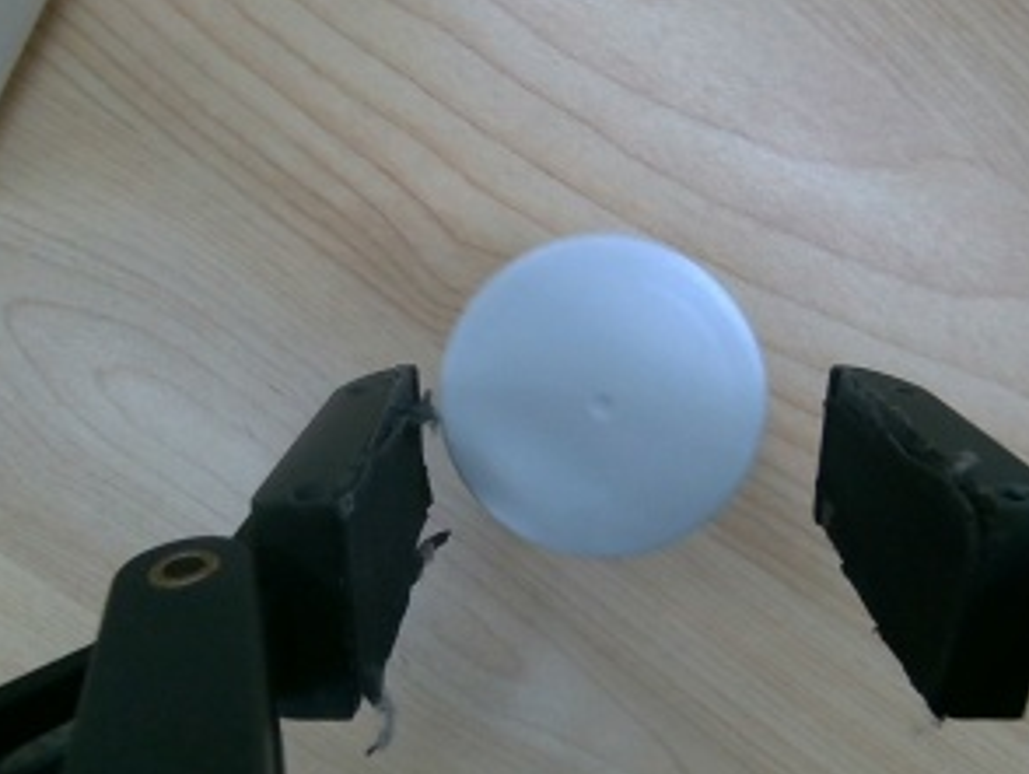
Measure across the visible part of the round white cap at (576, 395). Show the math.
True size: about 3.9 cm
Endpoints: (439, 395), (764, 395)
Apparent size = 764 - 439 = 325 px
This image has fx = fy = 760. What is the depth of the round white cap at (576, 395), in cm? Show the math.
Depth = focal length * true size / apparent size = 760 * 3.9 / 325 = 9.1 cm
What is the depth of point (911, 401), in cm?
8.9
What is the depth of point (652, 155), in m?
0.138
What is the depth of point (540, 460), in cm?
9.2
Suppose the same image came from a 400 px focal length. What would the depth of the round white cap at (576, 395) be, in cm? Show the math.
Depth = focal length * true size / apparent size = 400 * 3.9 / 325 = 4.8 cm
